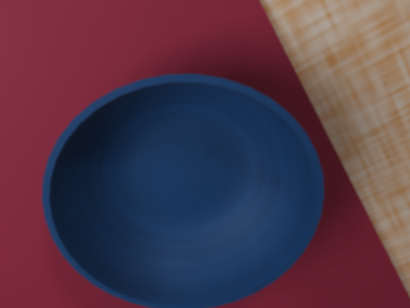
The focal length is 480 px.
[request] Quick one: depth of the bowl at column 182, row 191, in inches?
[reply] around 8.9 in
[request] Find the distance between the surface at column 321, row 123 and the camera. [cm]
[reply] around 21.8 cm
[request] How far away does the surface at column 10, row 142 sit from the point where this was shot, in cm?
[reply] around 21.1 cm
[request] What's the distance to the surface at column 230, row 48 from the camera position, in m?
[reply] around 0.198 m
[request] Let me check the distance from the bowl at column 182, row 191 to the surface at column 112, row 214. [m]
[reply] around 0.035 m
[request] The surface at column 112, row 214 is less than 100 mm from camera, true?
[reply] no
